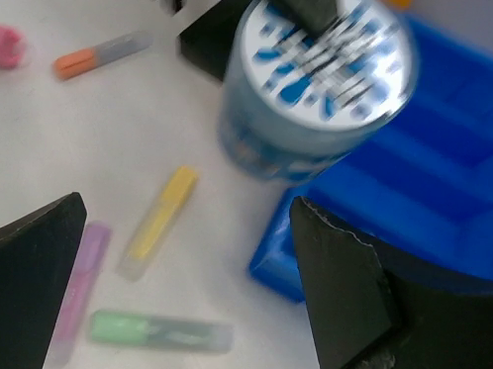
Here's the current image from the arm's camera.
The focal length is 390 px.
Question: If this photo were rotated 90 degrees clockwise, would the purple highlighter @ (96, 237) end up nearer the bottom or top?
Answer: top

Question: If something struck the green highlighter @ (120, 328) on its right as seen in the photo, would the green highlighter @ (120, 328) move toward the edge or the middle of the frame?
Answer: the edge

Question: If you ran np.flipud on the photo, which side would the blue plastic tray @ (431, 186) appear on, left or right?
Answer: right

